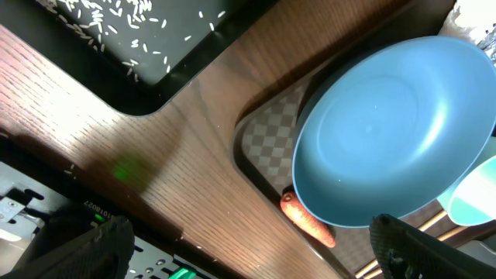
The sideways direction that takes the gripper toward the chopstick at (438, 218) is right.
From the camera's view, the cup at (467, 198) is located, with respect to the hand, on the right.
